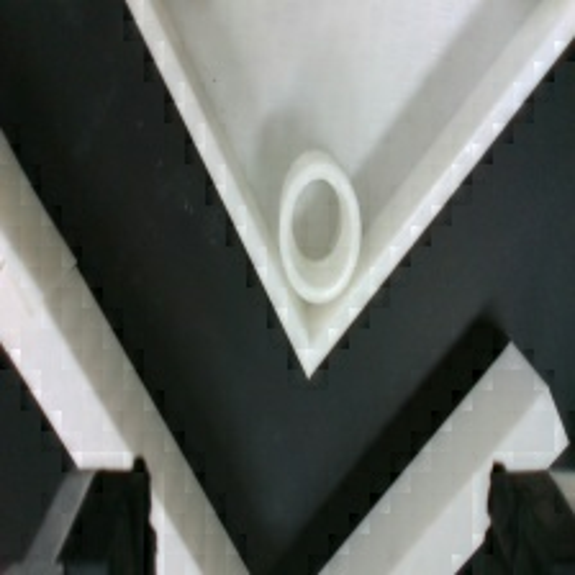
The z-distance from the camera to pixel [442, 530] is 19 cm.
The segment joining pixel [396, 152] and the round socket at pixel [319, 227] has a length of 4 cm.
The camera depth at pixel [396, 152] is 18 cm.
Of pixel [345, 281] and pixel [275, 447], the more remote from the camera is pixel [275, 447].
Going straight from pixel [442, 530] to pixel [68, 288] covers 17 cm.
The round socket at pixel [319, 227] appears at a camera distance of 17 cm.
The estimated depth of pixel [68, 288] from the camera is 17 cm.
The estimated depth of pixel [435, 519] from the camera is 18 cm.
